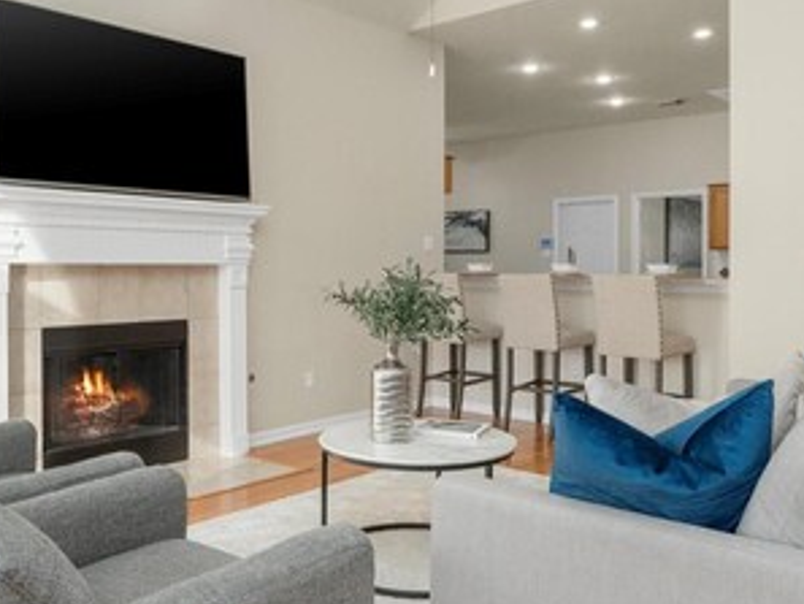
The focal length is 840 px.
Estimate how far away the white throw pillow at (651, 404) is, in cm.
209.1
